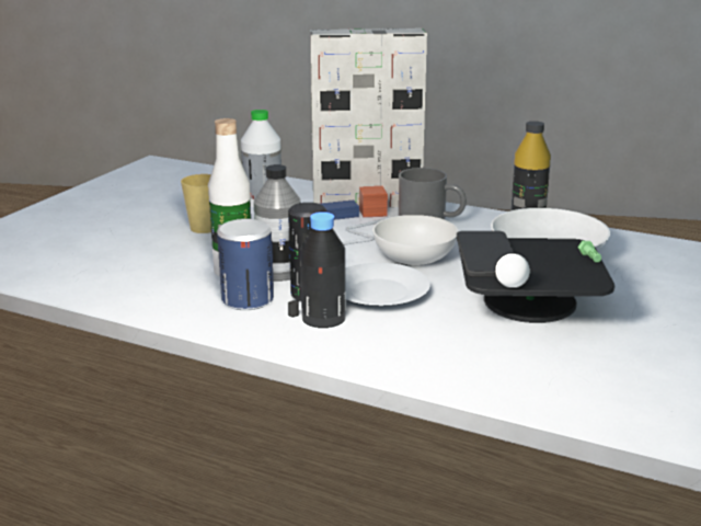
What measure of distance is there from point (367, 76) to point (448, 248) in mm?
355

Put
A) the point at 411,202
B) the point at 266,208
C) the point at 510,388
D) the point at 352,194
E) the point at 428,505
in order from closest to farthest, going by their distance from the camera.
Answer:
the point at 510,388 → the point at 266,208 → the point at 411,202 → the point at 352,194 → the point at 428,505

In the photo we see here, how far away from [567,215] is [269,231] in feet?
1.76

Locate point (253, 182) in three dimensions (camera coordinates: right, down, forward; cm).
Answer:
(-17.1, -14.2, 166.2)

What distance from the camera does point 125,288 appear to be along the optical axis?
4.480 ft

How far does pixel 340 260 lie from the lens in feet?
4.00

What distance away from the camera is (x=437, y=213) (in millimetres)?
1571

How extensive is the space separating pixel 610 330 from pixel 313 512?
1.10m

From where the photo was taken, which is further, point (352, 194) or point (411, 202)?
point (352, 194)

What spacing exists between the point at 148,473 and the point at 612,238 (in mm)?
1296

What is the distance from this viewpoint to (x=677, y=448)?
994 mm

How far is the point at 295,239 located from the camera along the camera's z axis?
1284mm

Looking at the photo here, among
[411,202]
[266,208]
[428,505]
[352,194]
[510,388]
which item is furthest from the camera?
[428,505]

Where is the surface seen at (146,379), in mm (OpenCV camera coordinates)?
(-582, 333, 2680)

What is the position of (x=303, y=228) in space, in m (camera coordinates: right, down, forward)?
(-0.063, -0.047, 1.272)

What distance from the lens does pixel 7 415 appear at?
8.232ft

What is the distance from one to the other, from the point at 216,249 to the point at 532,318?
471mm

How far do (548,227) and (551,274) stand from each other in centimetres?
30.2

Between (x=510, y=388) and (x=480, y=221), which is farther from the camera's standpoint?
(x=480, y=221)

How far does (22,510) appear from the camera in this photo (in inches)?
84.52

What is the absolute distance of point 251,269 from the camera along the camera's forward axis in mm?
1271

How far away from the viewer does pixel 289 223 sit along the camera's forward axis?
1.28 m
